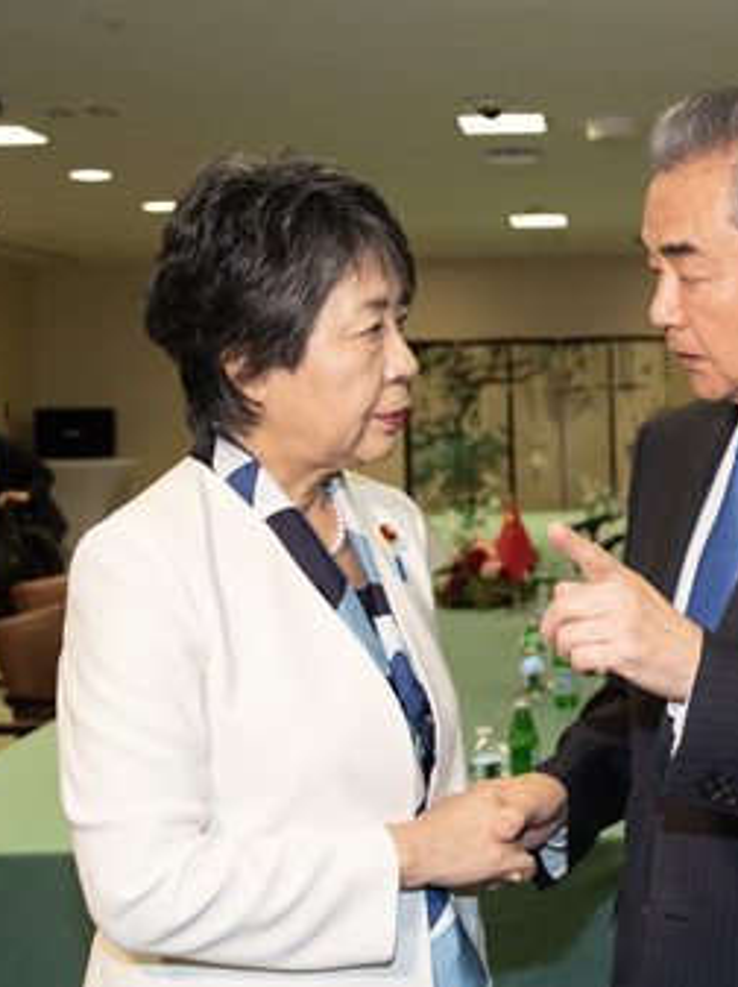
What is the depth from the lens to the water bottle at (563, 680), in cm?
337.6
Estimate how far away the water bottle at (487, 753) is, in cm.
263.7
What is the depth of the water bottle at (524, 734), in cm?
300.7
